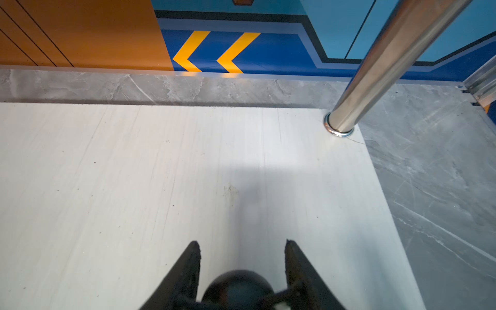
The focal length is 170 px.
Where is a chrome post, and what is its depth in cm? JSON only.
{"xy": [419, 20], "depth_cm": 9.9}
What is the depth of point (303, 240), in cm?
13.0
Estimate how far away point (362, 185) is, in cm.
15.1
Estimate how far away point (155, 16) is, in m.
0.270
